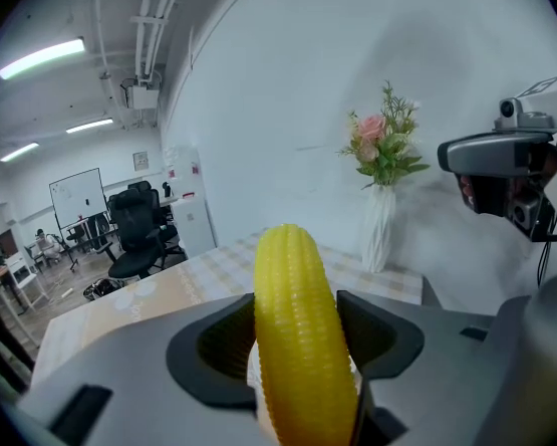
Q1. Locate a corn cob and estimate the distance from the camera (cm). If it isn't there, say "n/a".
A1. 300,348, 6.1 cm

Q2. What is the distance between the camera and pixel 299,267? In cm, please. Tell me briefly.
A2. Around 8.8 cm.

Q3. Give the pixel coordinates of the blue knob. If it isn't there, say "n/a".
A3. n/a

